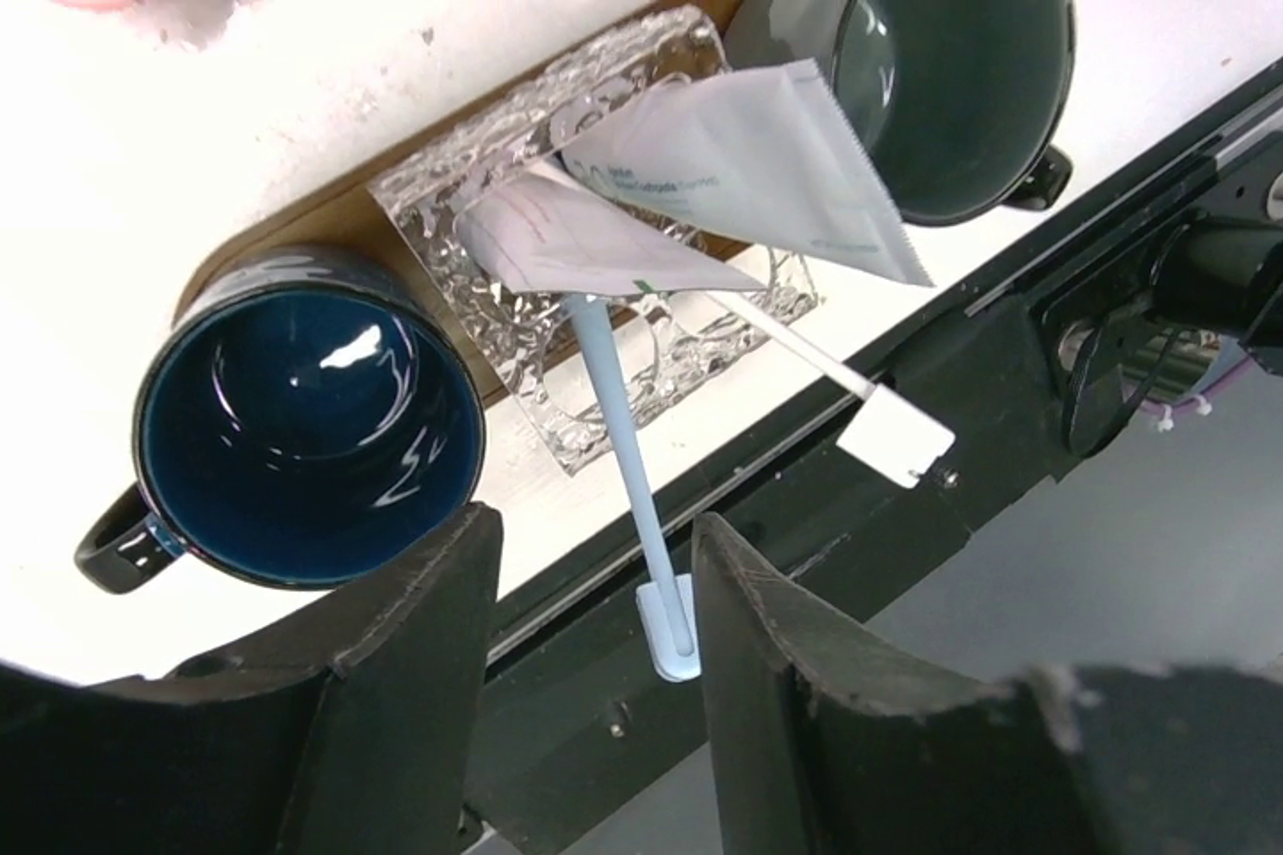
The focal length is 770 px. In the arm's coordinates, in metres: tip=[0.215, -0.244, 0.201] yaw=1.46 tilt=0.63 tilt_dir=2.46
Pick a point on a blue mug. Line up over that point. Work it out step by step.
Blue mug: at (305, 435)
Where the gripper would land: (438, 319)
Error right in the picture ~ -0.056 m
Error up in the picture ~ -0.031 m
Picture right, in the arm's axes = (cos(yaw), sin(yaw)) = (cos(1.46), sin(1.46)) = (0.111, 0.994)
Picture up, in the arm's axes = (-sin(yaw), cos(yaw)) = (-0.994, 0.111)
Move = error right * picture right + error up * picture up = -0.056 * (0.111, 0.994) + (-0.031) * (-0.994, 0.111) = (0.025, -0.059) m
New position = tip + move = (0.215, -0.244) + (0.025, -0.059) = (0.240, -0.303) m
Length of the move = sqrt(0.025**2 + (-0.059)**2) = 0.064 m
Lined up before moving (within 0.02 m)? 0.064 >= 0.02, so no
